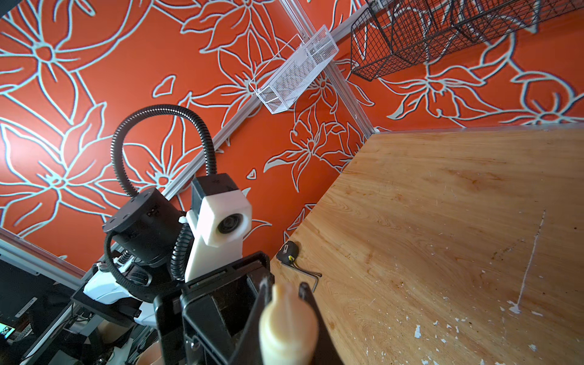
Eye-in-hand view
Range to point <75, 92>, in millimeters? 540 millimeters, roughly.
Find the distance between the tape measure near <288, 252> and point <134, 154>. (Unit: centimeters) Roughly 55.3 centimeters in a straight line.
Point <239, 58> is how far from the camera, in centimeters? Approximately 68.2 centimeters.
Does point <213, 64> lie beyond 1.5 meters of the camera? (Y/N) N.
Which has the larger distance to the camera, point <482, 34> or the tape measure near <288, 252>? The tape measure near <288, 252> sits farther back.
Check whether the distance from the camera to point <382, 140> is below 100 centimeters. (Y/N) Y.
